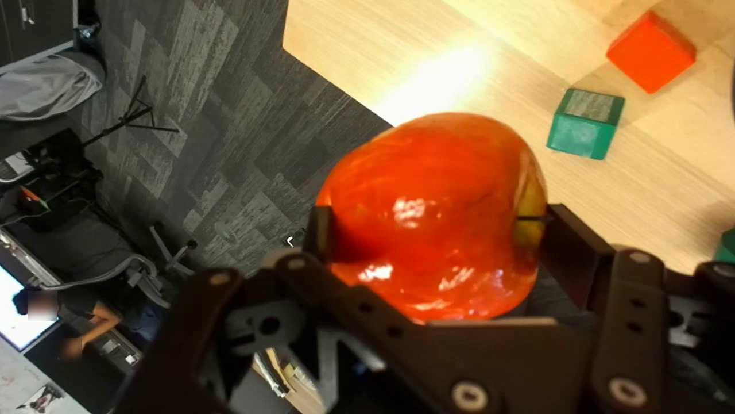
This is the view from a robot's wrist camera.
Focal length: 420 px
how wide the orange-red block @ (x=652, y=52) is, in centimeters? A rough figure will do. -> Around 4 centimeters, I'd say.
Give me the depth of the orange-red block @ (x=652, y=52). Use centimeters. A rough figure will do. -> The depth is 24 centimeters.
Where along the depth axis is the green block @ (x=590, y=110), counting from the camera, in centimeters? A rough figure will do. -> 27 centimeters.
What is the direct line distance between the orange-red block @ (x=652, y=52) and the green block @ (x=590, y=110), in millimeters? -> Looks like 44 millimeters.
